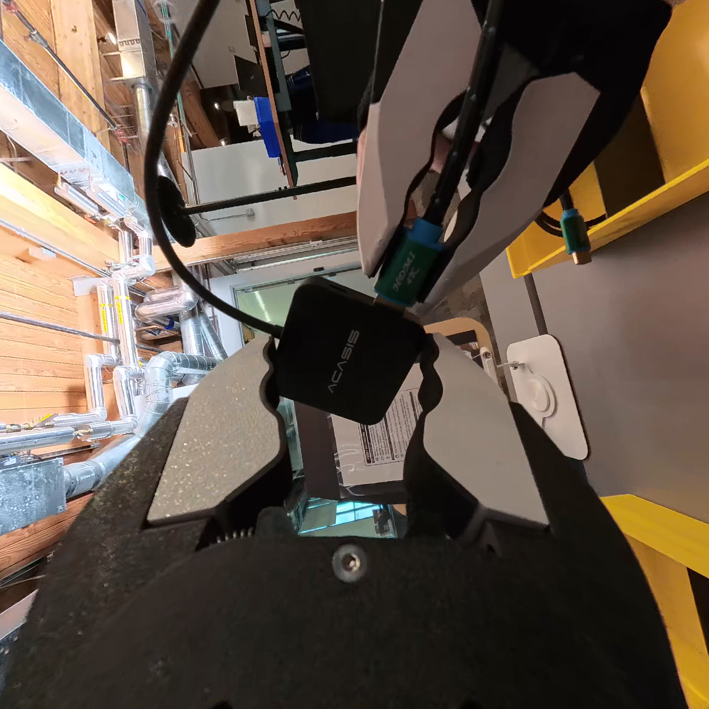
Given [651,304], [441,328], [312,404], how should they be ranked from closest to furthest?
[312,404] → [651,304] → [441,328]

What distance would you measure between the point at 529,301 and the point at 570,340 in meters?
0.12

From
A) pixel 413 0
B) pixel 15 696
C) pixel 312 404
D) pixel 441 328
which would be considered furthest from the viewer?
pixel 441 328

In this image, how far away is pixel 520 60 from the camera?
11.1 centimetres

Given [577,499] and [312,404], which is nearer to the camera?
[577,499]

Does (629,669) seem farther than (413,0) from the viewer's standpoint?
No

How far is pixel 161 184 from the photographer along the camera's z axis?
1714mm

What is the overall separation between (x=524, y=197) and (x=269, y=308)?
5080 mm

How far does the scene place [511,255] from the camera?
45.1cm

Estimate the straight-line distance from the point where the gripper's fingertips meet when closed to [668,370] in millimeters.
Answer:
436

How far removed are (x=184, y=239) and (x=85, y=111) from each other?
2910 mm

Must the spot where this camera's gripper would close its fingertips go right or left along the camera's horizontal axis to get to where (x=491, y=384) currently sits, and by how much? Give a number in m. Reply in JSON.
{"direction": "right", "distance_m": 0.046}

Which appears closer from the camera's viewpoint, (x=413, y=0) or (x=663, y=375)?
(x=413, y=0)

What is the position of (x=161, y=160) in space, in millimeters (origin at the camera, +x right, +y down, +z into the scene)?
(-2301, -2319, 3548)

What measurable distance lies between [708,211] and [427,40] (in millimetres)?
386

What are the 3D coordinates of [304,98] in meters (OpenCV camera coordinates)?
(-0.436, -2.228, 2.591)

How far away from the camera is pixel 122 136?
321.8 centimetres

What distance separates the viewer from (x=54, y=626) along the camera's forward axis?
0.148 ft

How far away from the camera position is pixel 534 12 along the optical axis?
0.10 m

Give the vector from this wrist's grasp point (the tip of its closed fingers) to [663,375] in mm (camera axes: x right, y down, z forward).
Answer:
(380, 34, 220)

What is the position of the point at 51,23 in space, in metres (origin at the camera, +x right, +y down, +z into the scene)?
(-3.323, -3.627, 3.263)

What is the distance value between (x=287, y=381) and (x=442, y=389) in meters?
0.08

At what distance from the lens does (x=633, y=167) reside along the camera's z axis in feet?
1.04

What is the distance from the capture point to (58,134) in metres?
1.96

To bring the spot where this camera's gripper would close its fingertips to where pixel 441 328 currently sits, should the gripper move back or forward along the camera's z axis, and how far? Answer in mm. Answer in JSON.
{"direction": "forward", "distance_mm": 400}

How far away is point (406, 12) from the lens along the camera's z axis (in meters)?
0.10

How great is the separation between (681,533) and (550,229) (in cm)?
37.8
